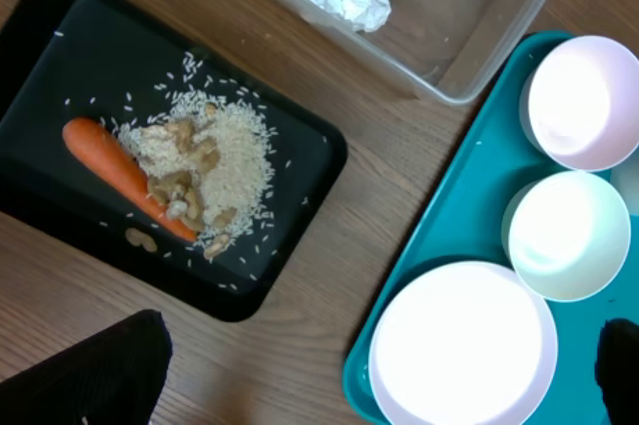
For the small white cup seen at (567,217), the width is 11.4 cm.
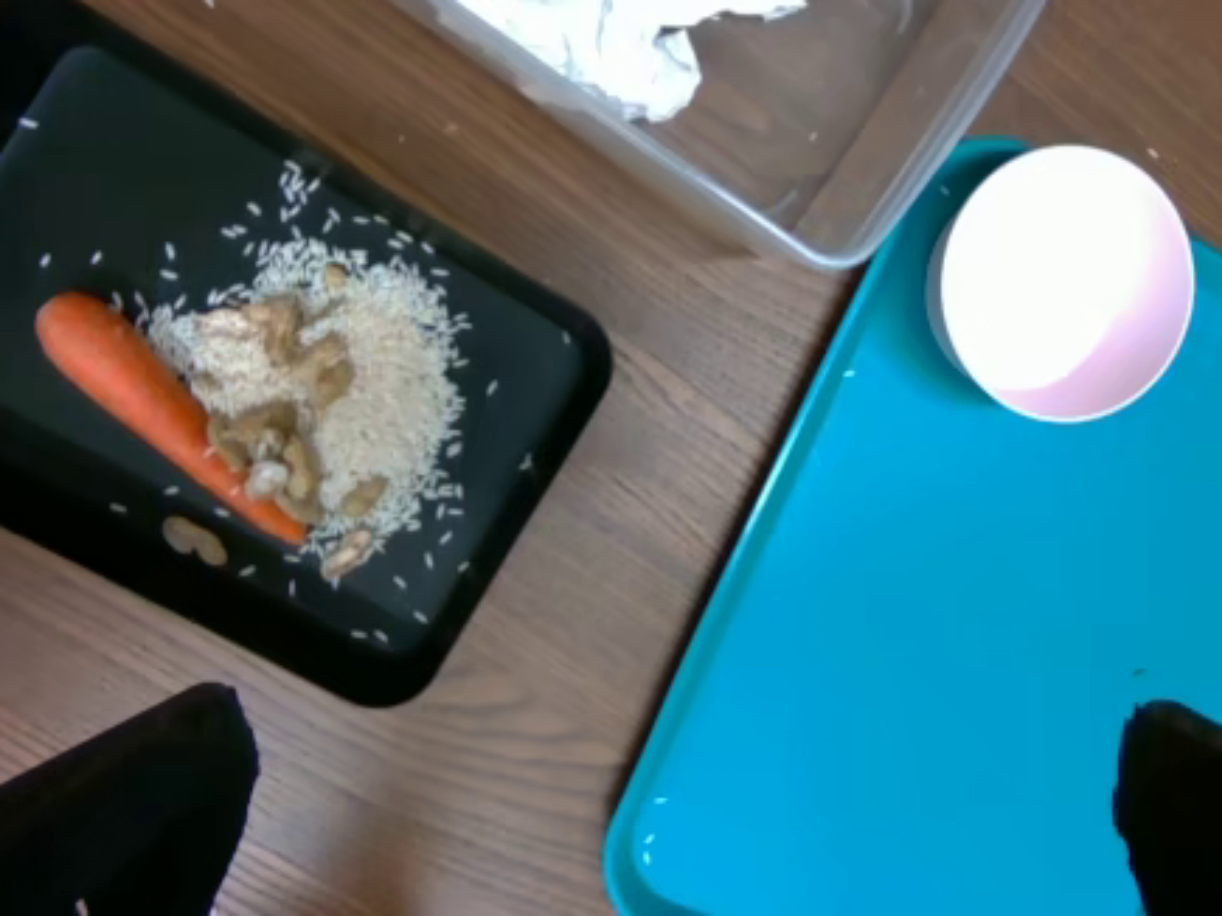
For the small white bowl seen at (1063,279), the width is 11.5 cm.
